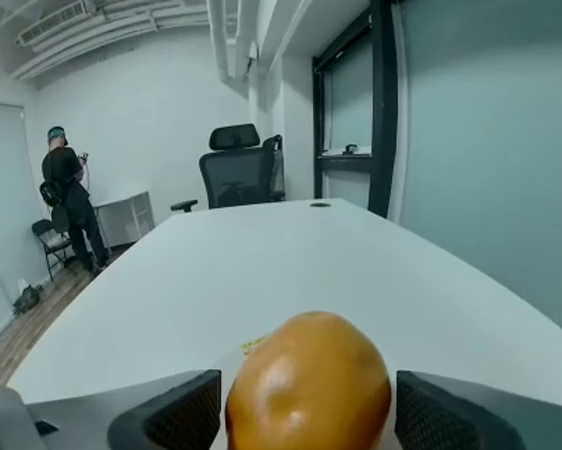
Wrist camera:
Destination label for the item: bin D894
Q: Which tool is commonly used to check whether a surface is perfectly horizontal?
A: A spirit level
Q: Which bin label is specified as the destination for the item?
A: D894
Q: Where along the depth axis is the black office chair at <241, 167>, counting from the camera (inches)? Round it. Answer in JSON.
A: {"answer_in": 59}
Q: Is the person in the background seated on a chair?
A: No, the person is standing.
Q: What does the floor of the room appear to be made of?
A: Wood or wood-look planks
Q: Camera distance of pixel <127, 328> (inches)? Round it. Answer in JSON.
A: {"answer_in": 8}
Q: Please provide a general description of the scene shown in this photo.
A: The photo shows a white-walled room with a long white table, viewed from a camera mounted on a gripper. A rounded, glossy orange object is positioned between the gripper's dark fingers. In the background, there is a black office chair at the far end of the table and a person in dark clothing standing to the left.
